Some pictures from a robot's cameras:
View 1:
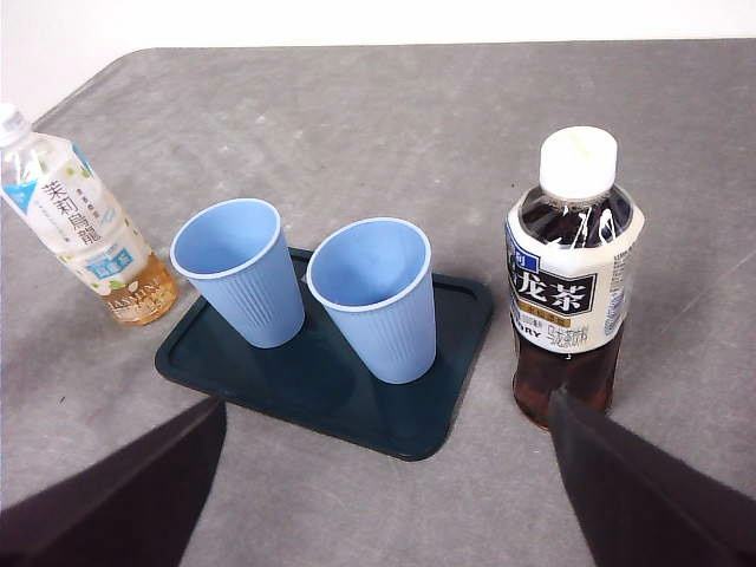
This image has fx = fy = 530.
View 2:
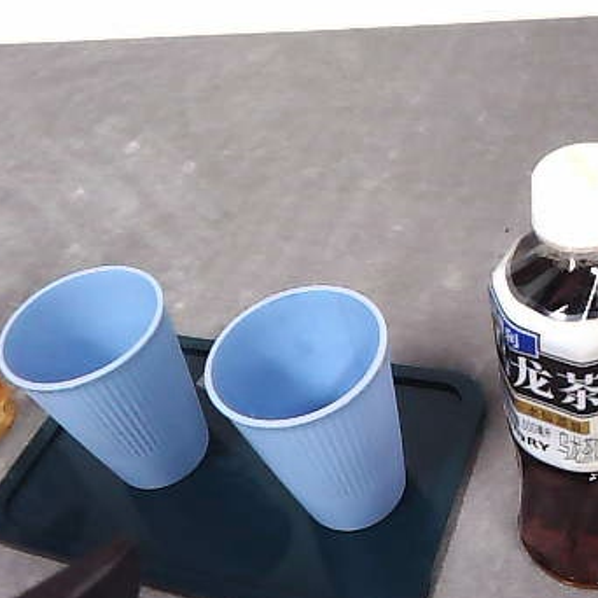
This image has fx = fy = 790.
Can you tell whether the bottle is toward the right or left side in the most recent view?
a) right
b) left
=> a)
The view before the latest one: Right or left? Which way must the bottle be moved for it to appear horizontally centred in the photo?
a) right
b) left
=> a)
